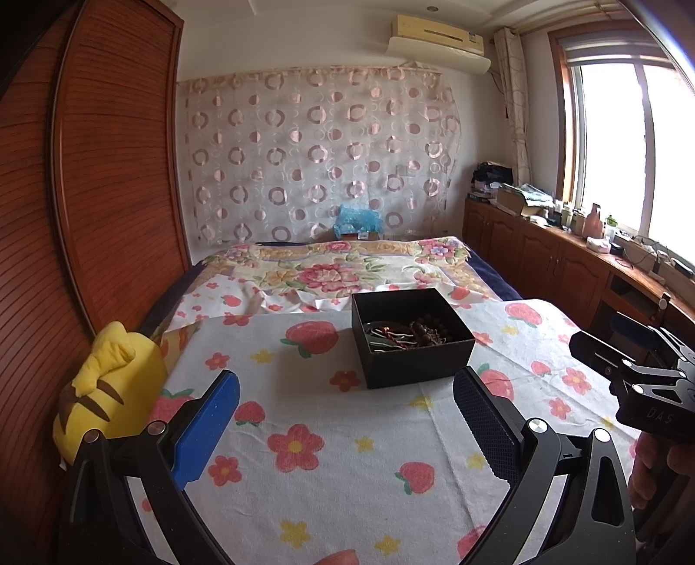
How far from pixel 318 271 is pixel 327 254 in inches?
6.76

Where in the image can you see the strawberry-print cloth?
[329, 439]

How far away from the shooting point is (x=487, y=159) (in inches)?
76.11

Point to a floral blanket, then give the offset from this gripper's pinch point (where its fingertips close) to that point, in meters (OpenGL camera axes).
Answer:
(339, 271), offset (-0.034, 0.147, -1.114)

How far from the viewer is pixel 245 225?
6.685ft

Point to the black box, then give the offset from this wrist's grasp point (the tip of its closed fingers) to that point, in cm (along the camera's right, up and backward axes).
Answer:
[413,337], offset (8.7, -1.9, -20.7)

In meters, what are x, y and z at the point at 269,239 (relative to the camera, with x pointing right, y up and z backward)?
(-0.644, 0.463, -2.121)

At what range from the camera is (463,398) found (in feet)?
0.314

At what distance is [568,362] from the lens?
29.7 cm

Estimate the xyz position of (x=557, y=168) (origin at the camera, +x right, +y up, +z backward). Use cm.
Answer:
(156.4, 94.3, -134.9)

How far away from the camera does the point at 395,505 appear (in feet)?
0.562

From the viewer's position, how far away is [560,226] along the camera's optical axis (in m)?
1.349

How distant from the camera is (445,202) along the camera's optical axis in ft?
6.880

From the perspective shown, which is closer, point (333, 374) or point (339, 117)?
point (333, 374)

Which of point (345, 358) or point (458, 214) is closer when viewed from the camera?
point (345, 358)

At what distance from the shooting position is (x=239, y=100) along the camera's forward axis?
1.532m

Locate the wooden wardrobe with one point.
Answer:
(87, 183)

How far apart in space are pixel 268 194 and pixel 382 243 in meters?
1.060

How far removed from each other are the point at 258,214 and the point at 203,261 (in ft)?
2.976

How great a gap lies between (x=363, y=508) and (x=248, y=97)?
90.86 inches

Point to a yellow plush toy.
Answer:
(106, 391)

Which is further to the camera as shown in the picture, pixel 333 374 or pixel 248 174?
pixel 248 174
